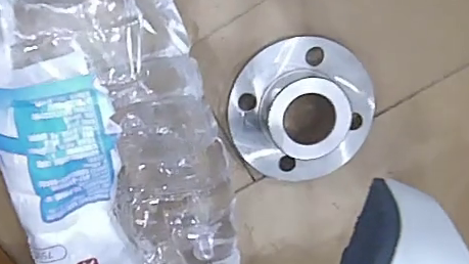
- the round metal flange located at (301, 103) - width: 5.7 cm
- the blue label depth (from camera): 15.3 cm
